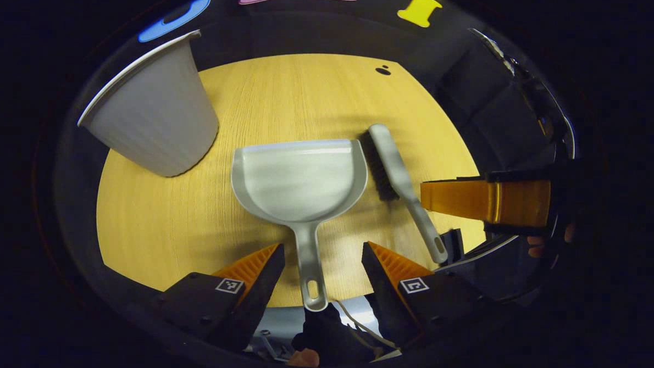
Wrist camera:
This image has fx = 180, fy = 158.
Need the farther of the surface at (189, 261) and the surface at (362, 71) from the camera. The surface at (362, 71)
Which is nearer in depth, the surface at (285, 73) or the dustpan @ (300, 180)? The dustpan @ (300, 180)
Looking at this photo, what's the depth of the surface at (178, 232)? About 0.175 m
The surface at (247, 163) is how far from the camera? About 0.221 m
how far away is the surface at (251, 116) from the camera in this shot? About 0.255 m
